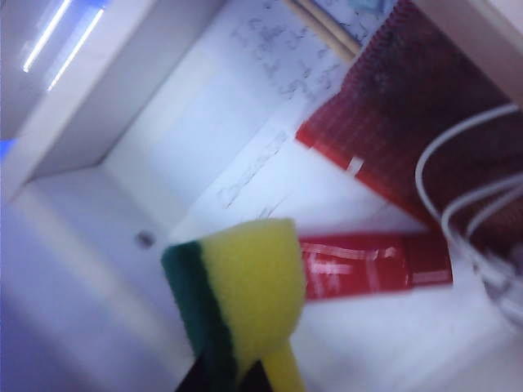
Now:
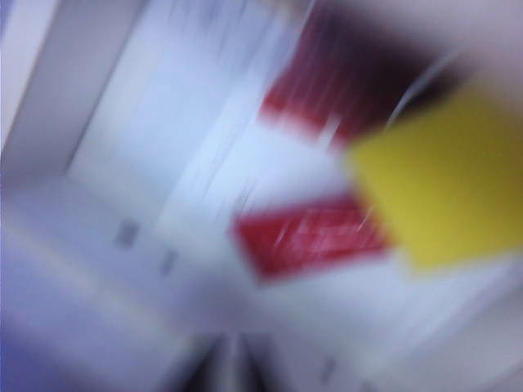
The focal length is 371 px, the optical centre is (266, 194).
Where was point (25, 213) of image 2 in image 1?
[54, 200]
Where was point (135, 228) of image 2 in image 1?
[153, 232]
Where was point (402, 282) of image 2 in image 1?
[405, 321]
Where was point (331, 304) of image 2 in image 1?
[332, 335]
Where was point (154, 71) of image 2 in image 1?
[201, 88]
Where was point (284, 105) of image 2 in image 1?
[319, 136]
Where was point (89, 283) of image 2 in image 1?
[106, 277]
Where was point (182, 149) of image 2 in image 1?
[214, 162]
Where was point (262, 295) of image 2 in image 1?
hidden
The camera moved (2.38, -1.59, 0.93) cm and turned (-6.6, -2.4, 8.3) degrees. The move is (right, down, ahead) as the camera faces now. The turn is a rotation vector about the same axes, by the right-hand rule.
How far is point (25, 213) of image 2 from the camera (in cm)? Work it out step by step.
In image 1: (54, 200)
Lens distortion: small
With the camera's turn undone = (54, 200) rotated by (6.6, 2.4, -8.3) degrees = (74, 186)
Disparity in x = 74 - 25 = 49 px
Pixels from centre = 74 - 266 = -192 px
Depth = (focal length * move right - pixels from centre * move ahead) / disparity = (371 * 2.38 - (-192) * 0.93) / 49 = (882.98 - (-178.56)) / 49 = 1061.54 / 49 = 21.7 cm
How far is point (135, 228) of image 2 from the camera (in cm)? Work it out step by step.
In image 1: (153, 232)
Lens distortion: small
With the camera's turn undone = (153, 232) rotated by (6.6, 2.4, -8.3) degrees = (174, 204)
Disparity in x = 174 - 135 = 39 px
Pixels from centre = 174 - 266 = -92 px
Depth = (focal length * move right - pixels from centre * move ahead) / disparity = (371 * 2.38 - (-92) * 0.93) / 39 = (882.98 - (-85.56)) / 39 = 968.54 / 39 = 24.8 cm
